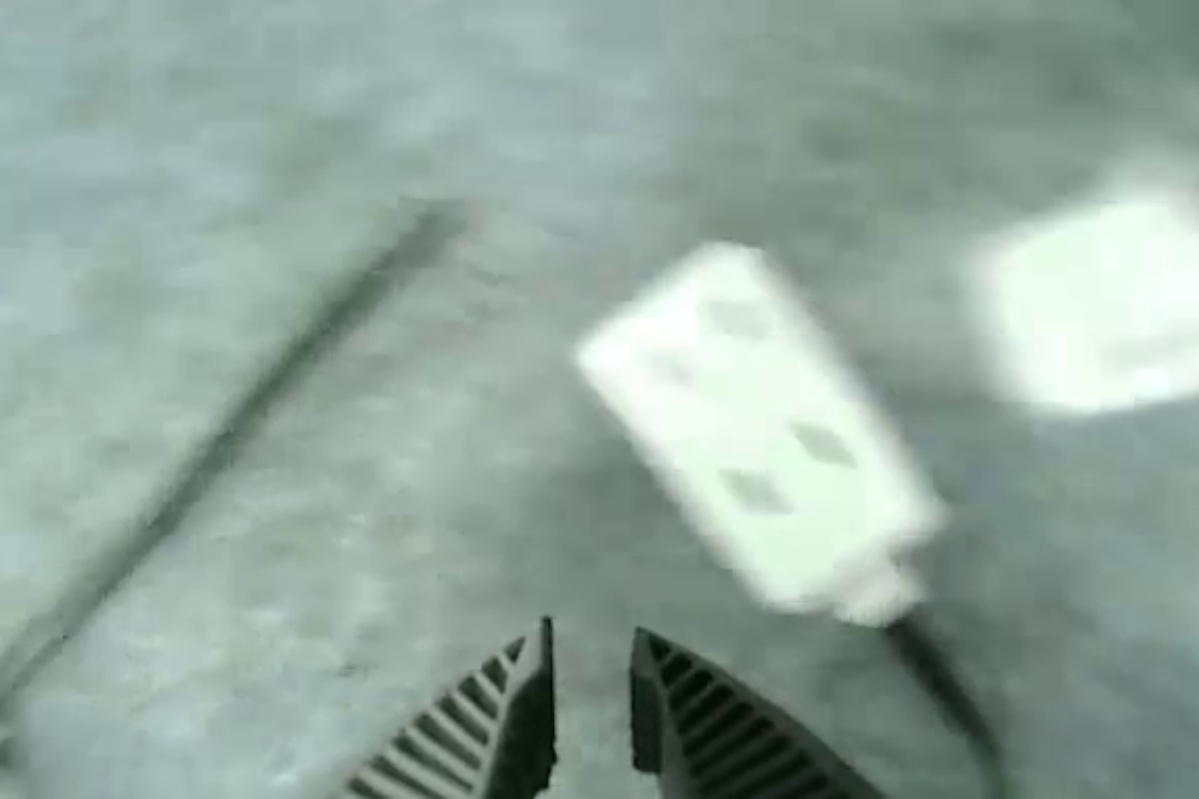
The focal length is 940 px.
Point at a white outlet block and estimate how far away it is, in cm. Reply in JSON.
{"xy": [718, 375], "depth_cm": 13.9}
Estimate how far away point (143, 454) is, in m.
0.176
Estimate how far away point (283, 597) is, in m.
0.169
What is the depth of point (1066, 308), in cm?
15.3
